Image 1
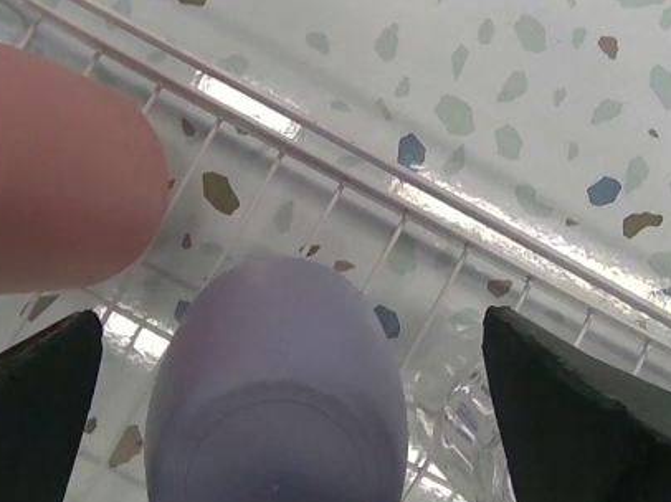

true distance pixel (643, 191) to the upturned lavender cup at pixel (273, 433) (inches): 8.9
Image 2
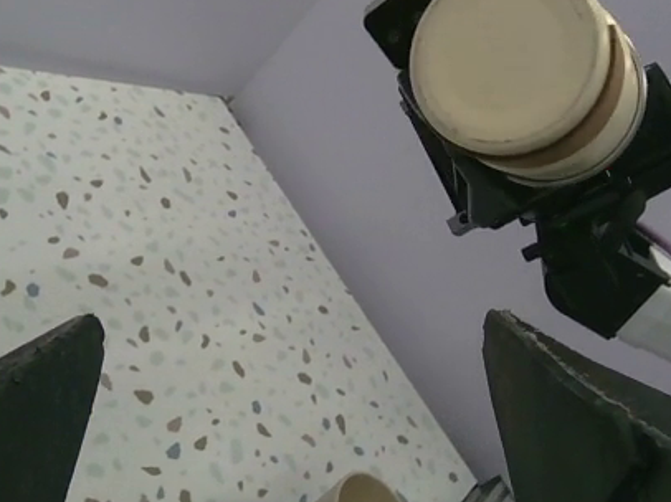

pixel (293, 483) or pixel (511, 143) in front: pixel (511, 143)
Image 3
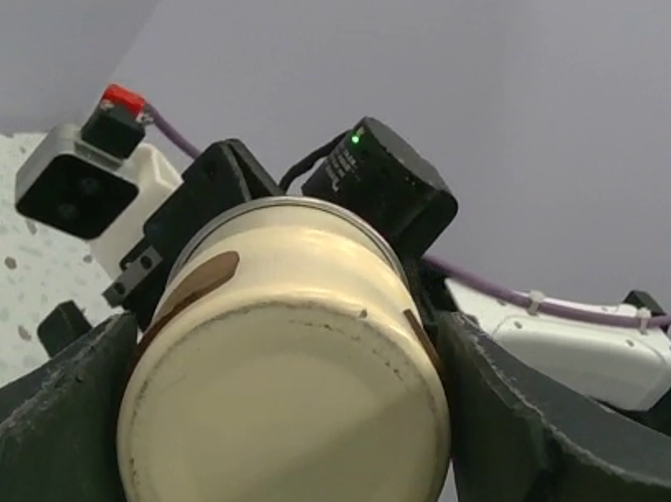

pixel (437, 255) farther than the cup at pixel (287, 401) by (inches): 29.8
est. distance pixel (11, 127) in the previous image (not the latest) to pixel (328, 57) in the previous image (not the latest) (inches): 19.8
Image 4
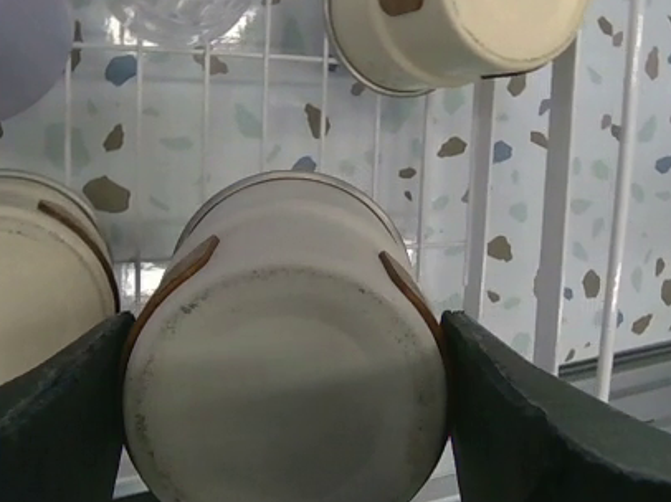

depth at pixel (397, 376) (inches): 4.9
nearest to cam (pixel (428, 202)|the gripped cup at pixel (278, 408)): gripped cup at pixel (278, 408)
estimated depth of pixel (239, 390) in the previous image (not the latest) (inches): 4.5
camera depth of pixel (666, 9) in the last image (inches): 15.9
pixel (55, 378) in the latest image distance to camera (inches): 4.0
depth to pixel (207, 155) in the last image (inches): 12.1
